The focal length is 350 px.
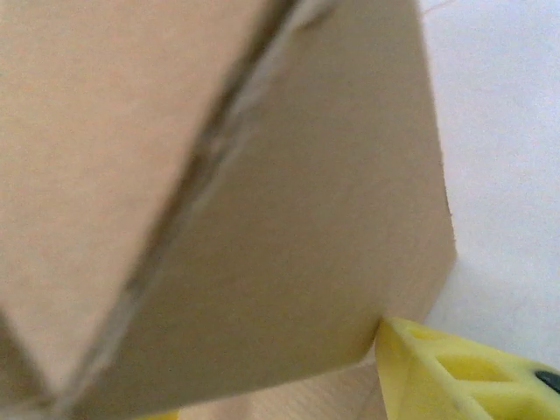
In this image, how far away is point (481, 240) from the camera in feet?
0.486

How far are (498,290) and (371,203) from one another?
0.361ft

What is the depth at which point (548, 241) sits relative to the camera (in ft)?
0.450

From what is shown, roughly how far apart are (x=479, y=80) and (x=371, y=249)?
0.151 m

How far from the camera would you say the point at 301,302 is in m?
0.062

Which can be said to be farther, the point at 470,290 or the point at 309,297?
the point at 470,290

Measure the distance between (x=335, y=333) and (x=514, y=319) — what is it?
9.7 cm

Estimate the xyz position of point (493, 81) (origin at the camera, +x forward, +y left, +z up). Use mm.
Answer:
(170, -107, 64)

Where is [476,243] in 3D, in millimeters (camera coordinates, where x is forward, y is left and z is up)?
(149, -86, -15)

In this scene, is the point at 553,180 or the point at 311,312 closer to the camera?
the point at 311,312

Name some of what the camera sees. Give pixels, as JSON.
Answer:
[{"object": "paper box", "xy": [289, 219]}]

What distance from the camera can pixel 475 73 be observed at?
0.575 feet

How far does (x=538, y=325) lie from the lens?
0.129 m

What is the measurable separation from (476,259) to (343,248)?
0.111 metres

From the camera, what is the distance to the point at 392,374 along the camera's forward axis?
80 mm

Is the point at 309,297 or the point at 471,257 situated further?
the point at 471,257

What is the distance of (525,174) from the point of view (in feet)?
0.489

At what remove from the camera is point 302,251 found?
55 millimetres
